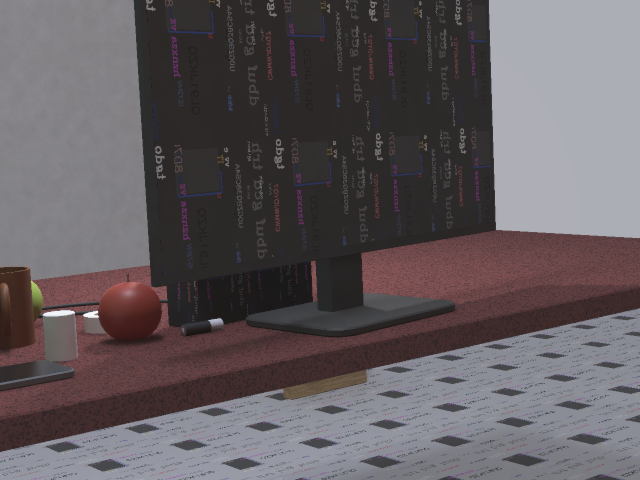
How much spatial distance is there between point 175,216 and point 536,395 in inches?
96.88

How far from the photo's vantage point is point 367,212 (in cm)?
138.7

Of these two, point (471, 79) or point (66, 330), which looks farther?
point (471, 79)

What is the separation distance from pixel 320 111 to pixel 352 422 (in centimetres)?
203.1

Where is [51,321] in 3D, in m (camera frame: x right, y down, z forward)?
(-0.278, 0.084, 1.187)

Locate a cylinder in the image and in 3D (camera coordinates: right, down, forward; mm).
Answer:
(60, 336), at (-269, 100, 1188)

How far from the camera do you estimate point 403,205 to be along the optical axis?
4.706 feet

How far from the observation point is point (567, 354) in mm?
4013

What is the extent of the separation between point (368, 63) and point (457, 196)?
23.9 centimetres

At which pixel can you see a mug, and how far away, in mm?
(16, 308), 1278 mm

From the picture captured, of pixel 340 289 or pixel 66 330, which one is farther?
pixel 340 289

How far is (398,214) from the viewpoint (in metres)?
1.43

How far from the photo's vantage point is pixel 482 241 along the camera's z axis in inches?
84.62

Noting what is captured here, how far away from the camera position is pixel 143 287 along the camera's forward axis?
128.3cm

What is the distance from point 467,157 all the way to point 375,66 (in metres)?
0.21

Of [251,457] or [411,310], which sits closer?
[411,310]

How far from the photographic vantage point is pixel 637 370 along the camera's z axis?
12.197 feet

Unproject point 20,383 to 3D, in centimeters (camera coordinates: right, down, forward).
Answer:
(-28.1, 13.5, 107.6)

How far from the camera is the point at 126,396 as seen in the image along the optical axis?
1.04 meters
